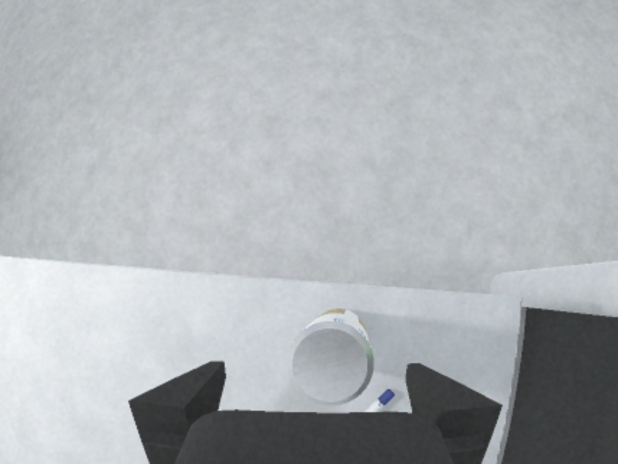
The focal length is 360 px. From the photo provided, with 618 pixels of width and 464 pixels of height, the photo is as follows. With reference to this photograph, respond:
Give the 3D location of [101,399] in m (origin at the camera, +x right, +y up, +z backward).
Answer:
(-0.252, -0.193, -0.354)

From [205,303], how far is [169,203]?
79.6cm

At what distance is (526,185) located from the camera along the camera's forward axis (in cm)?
94.4

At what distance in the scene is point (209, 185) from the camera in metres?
1.06

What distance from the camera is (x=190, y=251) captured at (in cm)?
103.2

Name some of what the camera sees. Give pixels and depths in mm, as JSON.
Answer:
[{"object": "can", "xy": [332, 359], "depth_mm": 203}]

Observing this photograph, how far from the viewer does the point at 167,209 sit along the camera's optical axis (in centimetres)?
106.2

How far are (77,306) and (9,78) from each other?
5.896ft

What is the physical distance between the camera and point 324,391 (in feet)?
0.66

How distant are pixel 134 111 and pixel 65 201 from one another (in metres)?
0.41

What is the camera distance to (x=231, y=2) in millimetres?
1165

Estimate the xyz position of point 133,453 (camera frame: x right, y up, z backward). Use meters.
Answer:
(-0.213, -0.255, -0.340)

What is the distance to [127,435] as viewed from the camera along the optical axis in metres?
0.34

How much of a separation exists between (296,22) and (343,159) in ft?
1.78

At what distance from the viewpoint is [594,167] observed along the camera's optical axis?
0.92 m
